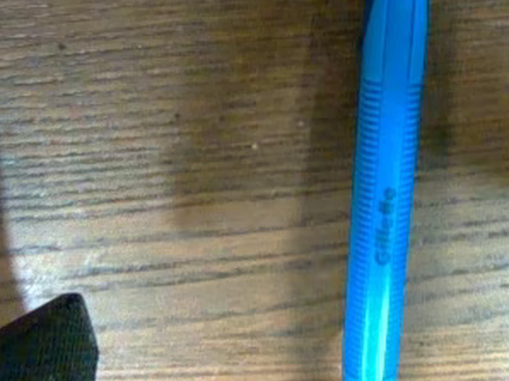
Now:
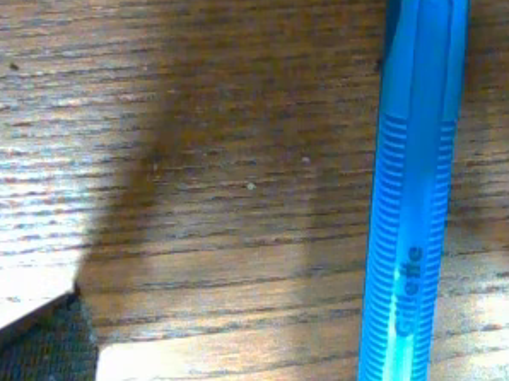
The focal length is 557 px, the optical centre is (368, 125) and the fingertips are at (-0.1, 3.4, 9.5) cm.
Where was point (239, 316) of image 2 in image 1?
[245, 262]
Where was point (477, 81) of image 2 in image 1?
[439, 56]
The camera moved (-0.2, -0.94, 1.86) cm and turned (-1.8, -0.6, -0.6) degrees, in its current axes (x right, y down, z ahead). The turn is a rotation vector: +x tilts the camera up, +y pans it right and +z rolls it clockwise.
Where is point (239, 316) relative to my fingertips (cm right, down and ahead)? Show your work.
Match in image 1: (245, 262)
Lens distortion: small
Corrected for the turn = (245, 262) rotated by (1.8, 0.6, 0.6) degrees = (251, 242)
Disparity in y = 242 - 316 = -74 px
Pixels from centre = 242 - 125 = 117 px
Depth = (focal length × move down - pixels from centre × move ahead) / disparity = (557 × (-0.94) - 117 × 1.86) / (-74) = (-523.58 - 217.62) / (-74) = -741.2 / (-74) = 10.0 cm
Right of the camera = (x - centre x) × depth / focal length = (239 - 368) × 10.0 / 557 = -2.3 cm
Down from the camera = (y - centre y) × depth / focal length = (316 - 125) × 10.0 / 557 = 3.4 cm
From the fingertips = (right, down, depth) - fingertips = (-2.3, 3.4, 10.0) - (-0.1, 3.4, 9.5) = (-2.2, 0.0, 0.5) cm
Between the fingers? maybe
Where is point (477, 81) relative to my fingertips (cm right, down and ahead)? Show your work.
Match in image 1: (439, 56)
Lens distortion: small
Corrected for the turn = (439, 56) rotated by (1.8, 0.6, 0.6) degrees = (446, 39)
Disparity in y = 39 - 81 = -42 px
Pixels from centre = 39 - 125 = -86 px
Depth = (focal length × move down - pixels from centre × move ahead) / disparity = (557 × (-0.94) - (-86) × 1.86) / (-42) = (-523.58 - (-159.96)) / (-42) = -363.62 / (-42) = 8.7 cm
Right of the camera = (x - centre x) × depth / focal length = (477 - 368) × 8.7 / 557 = 1.7 cm
Down from the camera = (y - centre y) × depth / focal length = (81 - 125) × 8.7 / 557 = -0.7 cm
From the fingertips = (right, down, depth) - fingertips = (1.7, -0.7, 8.7) - (-0.1, 3.4, 9.5) = (1.8, -4.1, -0.8) cm
Between the fingers? no
